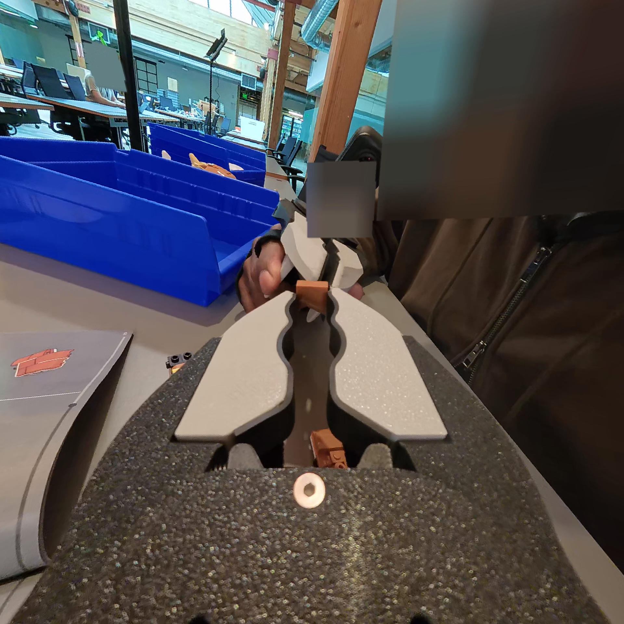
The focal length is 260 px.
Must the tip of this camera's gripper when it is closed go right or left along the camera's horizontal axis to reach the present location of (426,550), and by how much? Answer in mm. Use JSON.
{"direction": "right", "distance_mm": 19}

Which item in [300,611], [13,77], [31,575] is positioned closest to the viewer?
[300,611]

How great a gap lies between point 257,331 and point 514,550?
0.270ft

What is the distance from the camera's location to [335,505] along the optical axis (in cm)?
4.8

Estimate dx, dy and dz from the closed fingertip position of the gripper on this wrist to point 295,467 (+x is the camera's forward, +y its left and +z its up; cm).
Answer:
(2.9, 1.0, -11.2)

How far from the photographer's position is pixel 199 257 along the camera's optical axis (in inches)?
9.83

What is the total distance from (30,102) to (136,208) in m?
3.047

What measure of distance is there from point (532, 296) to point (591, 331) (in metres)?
0.050

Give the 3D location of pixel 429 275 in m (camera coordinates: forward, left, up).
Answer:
(0.356, -0.159, 0.050)

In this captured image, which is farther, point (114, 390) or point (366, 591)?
point (114, 390)

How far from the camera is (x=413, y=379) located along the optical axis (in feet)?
0.255

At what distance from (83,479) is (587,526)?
0.336 m

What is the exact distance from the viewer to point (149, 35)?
474.1 cm

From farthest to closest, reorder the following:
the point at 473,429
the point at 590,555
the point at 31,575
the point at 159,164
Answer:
the point at 159,164 > the point at 590,555 > the point at 31,575 > the point at 473,429

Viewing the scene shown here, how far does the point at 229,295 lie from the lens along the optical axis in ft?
1.057

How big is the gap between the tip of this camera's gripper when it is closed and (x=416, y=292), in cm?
28.1

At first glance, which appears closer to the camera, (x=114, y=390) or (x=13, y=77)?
(x=114, y=390)

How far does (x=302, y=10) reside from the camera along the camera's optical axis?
15.048 feet

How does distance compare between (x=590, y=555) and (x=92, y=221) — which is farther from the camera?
(x=92, y=221)

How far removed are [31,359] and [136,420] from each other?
18.6 cm

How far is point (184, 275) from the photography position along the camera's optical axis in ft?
0.883

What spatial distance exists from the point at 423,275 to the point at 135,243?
0.349 metres

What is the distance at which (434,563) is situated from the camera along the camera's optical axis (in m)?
0.041

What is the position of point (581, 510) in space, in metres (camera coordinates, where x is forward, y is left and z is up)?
(0.195, -0.201, -0.148)

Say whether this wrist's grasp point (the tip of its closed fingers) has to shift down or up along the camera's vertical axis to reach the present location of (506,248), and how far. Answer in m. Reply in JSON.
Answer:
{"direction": "up", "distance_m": 0.055}

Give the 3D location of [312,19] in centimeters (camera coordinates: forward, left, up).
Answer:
(400.2, -0.2, 447.8)

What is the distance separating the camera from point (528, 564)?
0.135 ft
